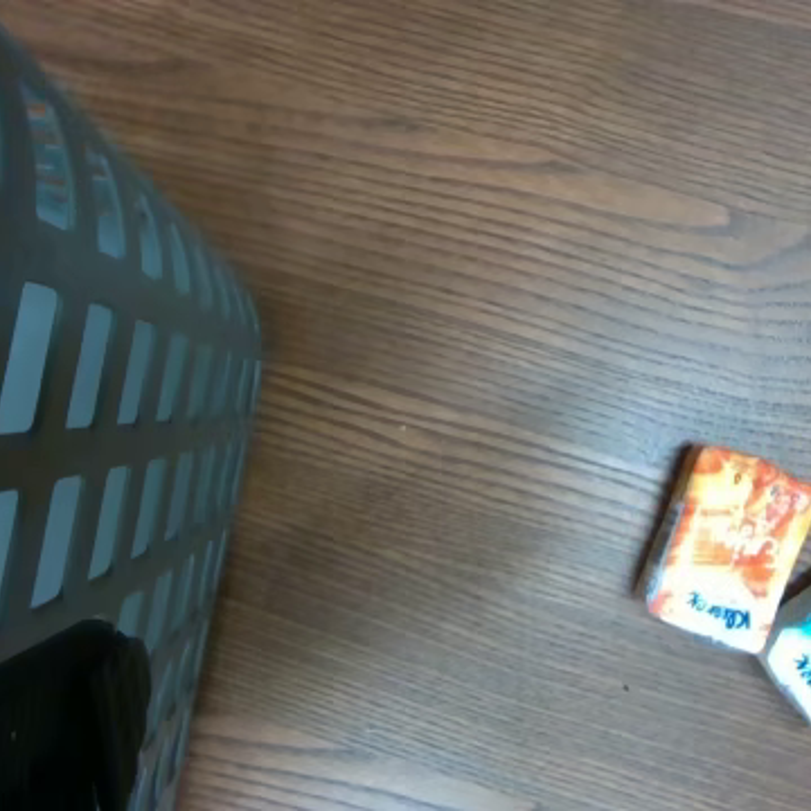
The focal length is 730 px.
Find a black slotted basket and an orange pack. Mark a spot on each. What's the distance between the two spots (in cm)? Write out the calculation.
Black slotted basket: at (10, 402), depth: about 12.3 cm
Orange pack: at (740, 508), depth: about 30.5 cm
Offset across the image: about 19.2 cm
Depth offset = 30.5 - 12.3 = 18.2 cm
Straight-line distance = sqrt(offset across the image^2 + depth offset^2) = sqrt(19.2^2 + 18.2^2) = 26.5 cm
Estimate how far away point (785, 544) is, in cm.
30.4
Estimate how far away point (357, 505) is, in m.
0.34
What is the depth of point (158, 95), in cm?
34.0
